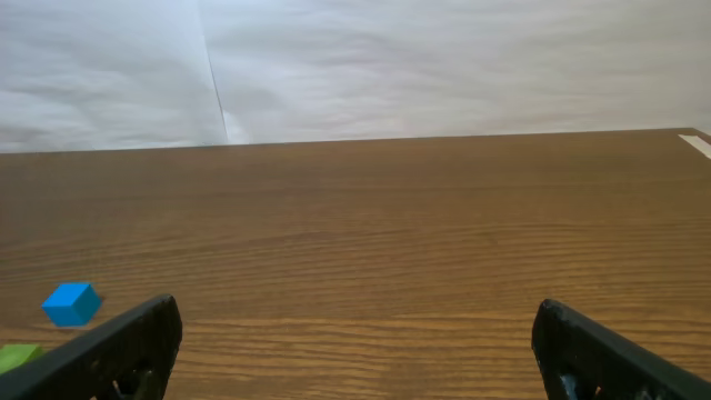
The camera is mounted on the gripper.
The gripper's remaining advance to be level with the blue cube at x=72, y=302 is 6.0 in.
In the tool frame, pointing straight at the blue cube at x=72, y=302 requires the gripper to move down.
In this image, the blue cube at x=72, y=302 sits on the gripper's left.
